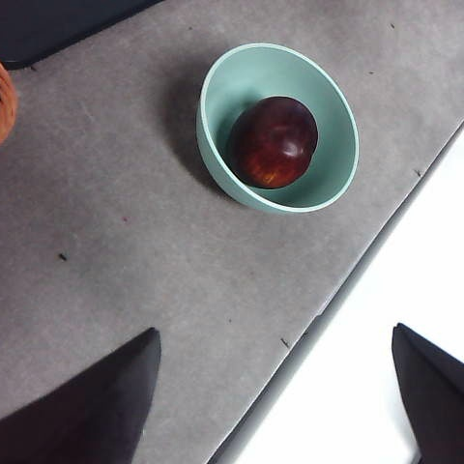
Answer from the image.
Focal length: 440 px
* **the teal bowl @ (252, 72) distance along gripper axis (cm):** 24.3
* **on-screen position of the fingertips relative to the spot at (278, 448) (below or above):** above
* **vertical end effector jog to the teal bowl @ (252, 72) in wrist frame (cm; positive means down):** -6.8
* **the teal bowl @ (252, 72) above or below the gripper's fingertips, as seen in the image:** above
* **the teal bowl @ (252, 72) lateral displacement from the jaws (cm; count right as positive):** -2.0
